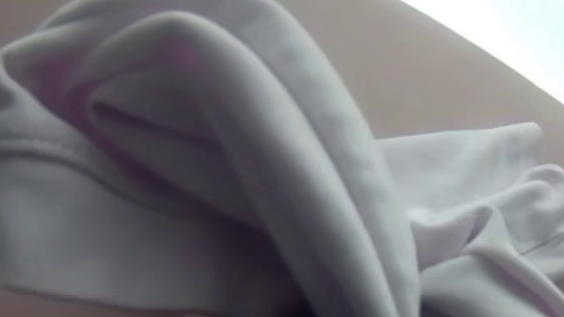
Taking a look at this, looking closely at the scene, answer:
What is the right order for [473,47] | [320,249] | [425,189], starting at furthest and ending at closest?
[473,47] → [425,189] → [320,249]

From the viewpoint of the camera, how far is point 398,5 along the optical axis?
17.88 inches

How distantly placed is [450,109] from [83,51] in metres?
0.391

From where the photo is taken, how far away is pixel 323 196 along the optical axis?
82 millimetres

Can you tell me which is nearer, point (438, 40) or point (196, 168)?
point (196, 168)

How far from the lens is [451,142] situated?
1.245 feet

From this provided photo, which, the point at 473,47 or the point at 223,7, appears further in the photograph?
the point at 473,47

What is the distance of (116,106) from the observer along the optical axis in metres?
0.100

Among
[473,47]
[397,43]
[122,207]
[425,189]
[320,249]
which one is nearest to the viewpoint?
[320,249]

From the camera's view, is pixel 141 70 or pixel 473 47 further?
pixel 473 47

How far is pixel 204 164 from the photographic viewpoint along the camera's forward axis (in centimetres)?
9.8

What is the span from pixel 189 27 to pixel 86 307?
199 millimetres

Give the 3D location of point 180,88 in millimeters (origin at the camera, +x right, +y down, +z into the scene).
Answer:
(-22, -15, 93)

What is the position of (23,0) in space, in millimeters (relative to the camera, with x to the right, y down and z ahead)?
(-195, -117, 276)

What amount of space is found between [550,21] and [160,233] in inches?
26.70

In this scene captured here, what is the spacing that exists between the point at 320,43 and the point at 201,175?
0.304 metres

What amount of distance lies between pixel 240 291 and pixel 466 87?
0.423 metres

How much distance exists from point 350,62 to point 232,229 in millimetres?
311

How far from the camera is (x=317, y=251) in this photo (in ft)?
0.267

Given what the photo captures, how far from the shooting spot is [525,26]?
59.4 cm

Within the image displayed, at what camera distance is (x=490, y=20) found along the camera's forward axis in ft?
1.971

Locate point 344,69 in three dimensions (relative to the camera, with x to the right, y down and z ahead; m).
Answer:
(0.052, -0.078, 0.380)

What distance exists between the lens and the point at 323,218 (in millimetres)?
81
